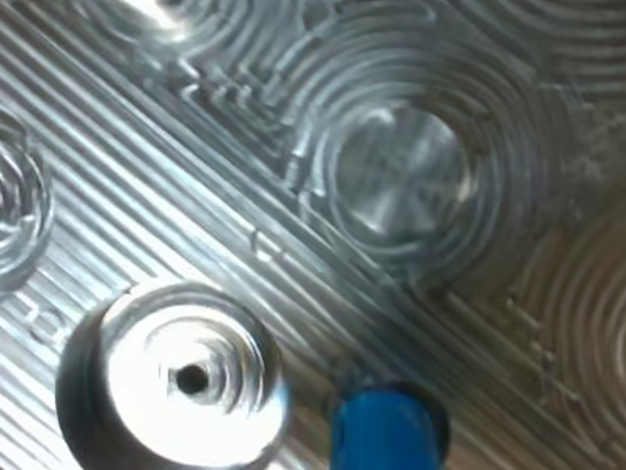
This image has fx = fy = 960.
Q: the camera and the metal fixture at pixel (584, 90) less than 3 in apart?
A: no
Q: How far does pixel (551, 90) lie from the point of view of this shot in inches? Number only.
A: 6.1
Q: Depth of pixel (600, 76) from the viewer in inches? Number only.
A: 6.1
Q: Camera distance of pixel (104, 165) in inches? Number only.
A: 6.4
